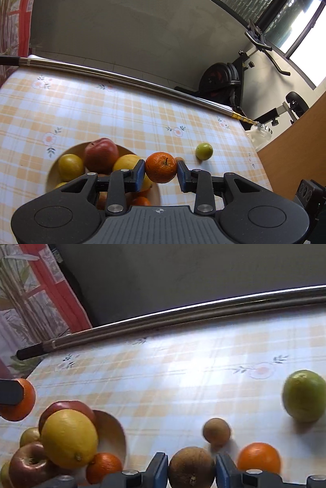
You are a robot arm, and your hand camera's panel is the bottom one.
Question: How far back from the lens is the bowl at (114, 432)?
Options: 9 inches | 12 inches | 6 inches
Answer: 12 inches

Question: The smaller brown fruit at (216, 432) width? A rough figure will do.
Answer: 1 inch.

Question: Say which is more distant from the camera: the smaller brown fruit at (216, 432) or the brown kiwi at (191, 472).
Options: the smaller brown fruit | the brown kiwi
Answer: the smaller brown fruit

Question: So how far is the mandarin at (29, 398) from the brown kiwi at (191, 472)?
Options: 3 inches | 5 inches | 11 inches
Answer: 5 inches

